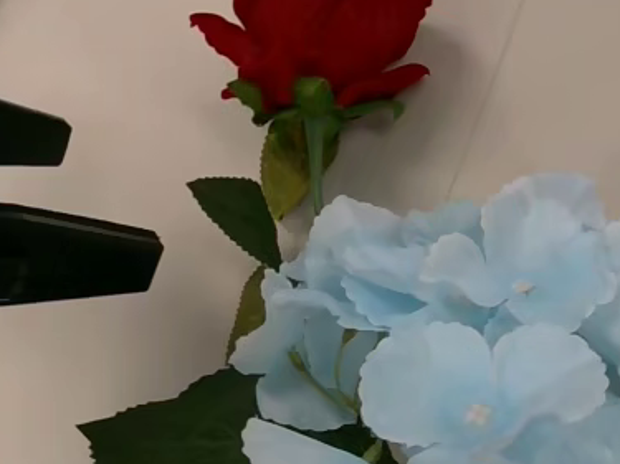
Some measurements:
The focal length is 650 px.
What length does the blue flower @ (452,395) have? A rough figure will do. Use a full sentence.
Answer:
The physical length of the blue flower @ (452,395) comes to roughly 5 cm.
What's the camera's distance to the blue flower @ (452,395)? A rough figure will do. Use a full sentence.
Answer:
Seen from the camera, the blue flower @ (452,395) lies at a depth of 14 cm.
